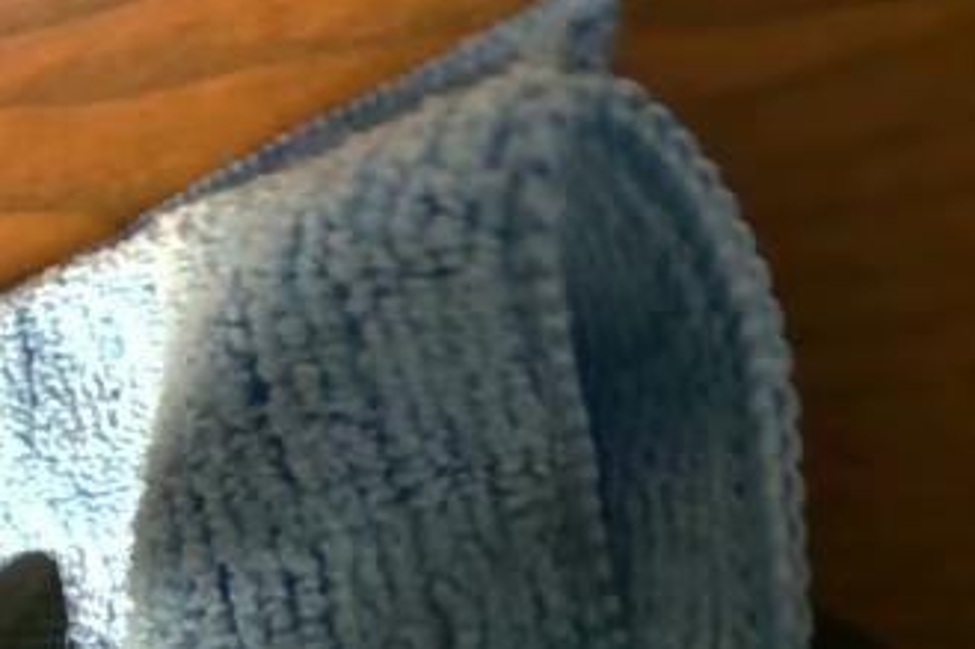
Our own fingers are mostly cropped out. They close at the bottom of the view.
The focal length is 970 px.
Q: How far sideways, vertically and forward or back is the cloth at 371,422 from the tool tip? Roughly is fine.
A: right by 1 millimetre; up by 25 millimetres; back by 2 millimetres
